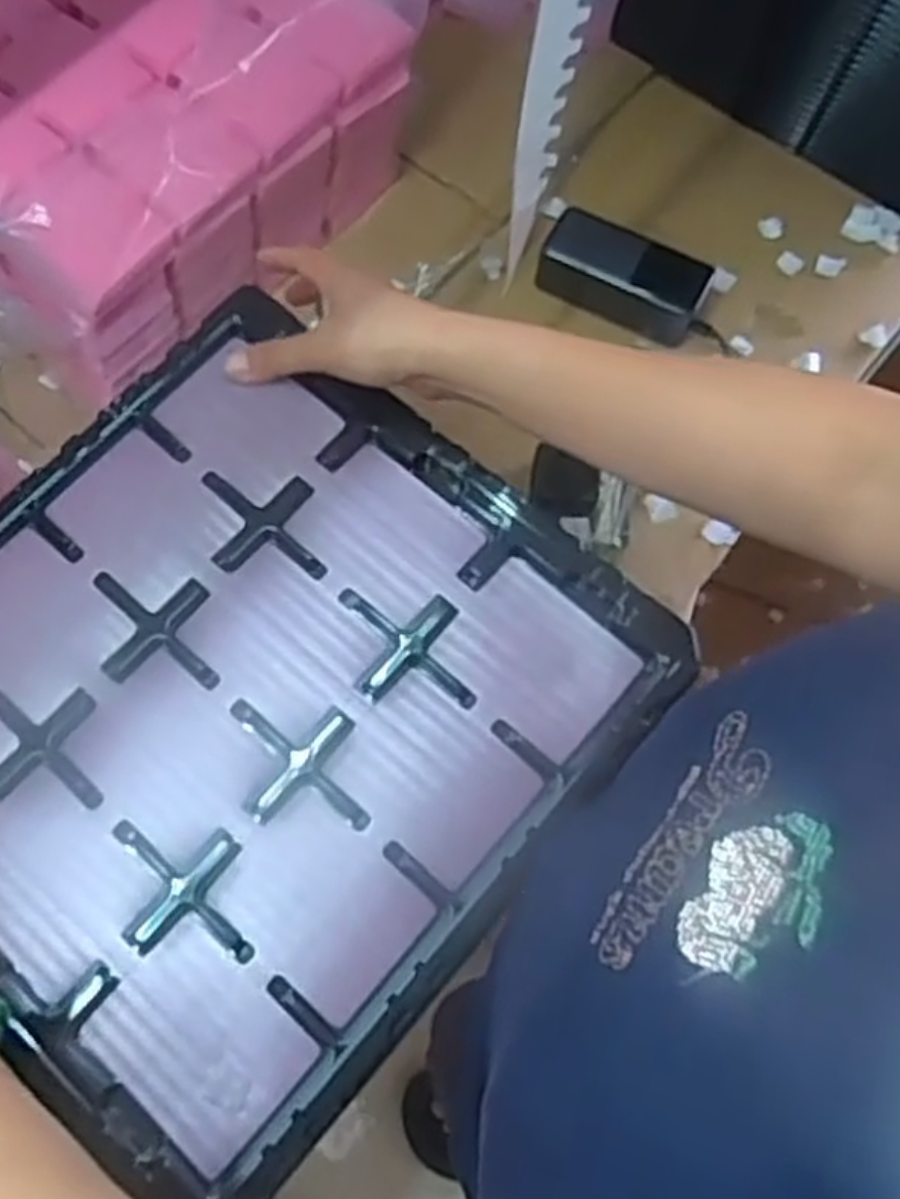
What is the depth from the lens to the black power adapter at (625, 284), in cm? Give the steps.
Opposite edges: (542, 242), (703, 314)
True size across the view ≈ 14.0 cm
Size in pixels = sqrt((703 - 542)^2 + (314 - 242)^2) = 176 px
Focal length ≈ 1080 px
Distance = focal length * true size / size in pixels = 1080 * 14.0 / 176 = 85.9 cm
